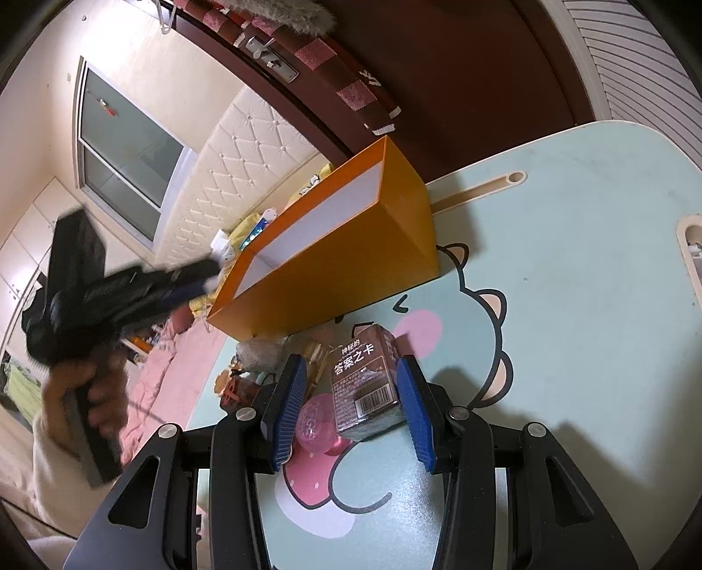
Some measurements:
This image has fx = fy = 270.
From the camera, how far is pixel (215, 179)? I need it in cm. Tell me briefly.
94 cm.
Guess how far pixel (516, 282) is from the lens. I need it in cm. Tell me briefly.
Roughly 13 cm from the viewpoint.
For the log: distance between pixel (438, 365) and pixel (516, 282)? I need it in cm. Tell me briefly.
About 6 cm apart.
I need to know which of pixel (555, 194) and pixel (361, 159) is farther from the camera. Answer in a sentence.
That would be pixel (361, 159).
